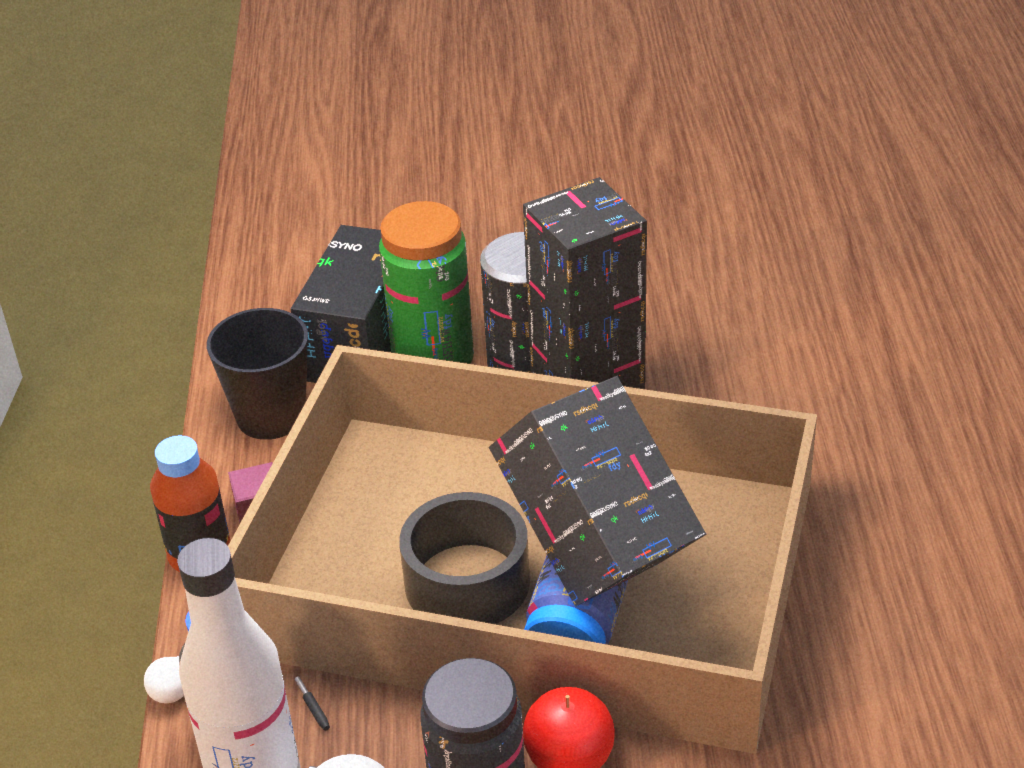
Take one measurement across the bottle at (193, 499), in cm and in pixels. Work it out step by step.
True size ≈ 4.8 cm
Opposite edges: (155, 509), (220, 493)
Size in pixels = sqrt((220 - 155)^2 + (509 - 493)^2) = 67 px
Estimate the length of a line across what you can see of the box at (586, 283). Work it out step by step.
True size ≈ 9.4 cm
Opposite edges: (526, 283), (645, 283)
Size in pixels = 645 - 526 = 119 px
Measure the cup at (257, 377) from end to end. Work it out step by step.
True size ≈ 10.5 cm
Opposite edges: (257, 308), (257, 438)
Size in pixels = 438 - 308 = 130 px
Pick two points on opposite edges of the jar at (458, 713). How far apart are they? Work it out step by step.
True size ≈ 6.3 cm
Opposite edges: (420, 713), (521, 713)
Size in pixels = 521 - 420 = 101 px
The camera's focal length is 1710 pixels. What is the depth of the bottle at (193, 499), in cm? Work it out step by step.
Depth = focal length * true size / size in pixels = 1710 * 4.8 / 67 = 122.5 cm
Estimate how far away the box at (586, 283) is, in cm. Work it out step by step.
Depth = focal length * true size / size in pixels = 1710 * 9.4 / 119 = 135.1 cm
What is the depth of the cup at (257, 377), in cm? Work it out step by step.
Depth = focal length * true size / size in pixels = 1710 * 10.5 / 130 = 138.1 cm
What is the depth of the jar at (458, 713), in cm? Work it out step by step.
Depth = focal length * true size / size in pixels = 1710 * 6.3 / 101 = 106.7 cm
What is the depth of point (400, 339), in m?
1.411
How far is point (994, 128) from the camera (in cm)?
169.3
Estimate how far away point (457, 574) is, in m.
1.266
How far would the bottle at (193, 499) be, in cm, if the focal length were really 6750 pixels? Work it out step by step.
Depth = focal length * true size / size in pixels = 6750 * 4.8 / 67 = 483.6 cm
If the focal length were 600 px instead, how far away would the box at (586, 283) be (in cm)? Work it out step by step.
Depth = focal length * true size / size in pixels = 600 * 9.4 / 119 = 47.4 cm
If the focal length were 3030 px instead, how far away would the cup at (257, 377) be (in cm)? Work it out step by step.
Depth = focal length * true size / size in pixels = 3030 * 10.5 / 130 = 244.7 cm
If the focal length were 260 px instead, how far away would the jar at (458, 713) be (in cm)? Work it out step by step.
Depth = focal length * true size / size in pixels = 260 * 6.3 / 101 = 16.2 cm
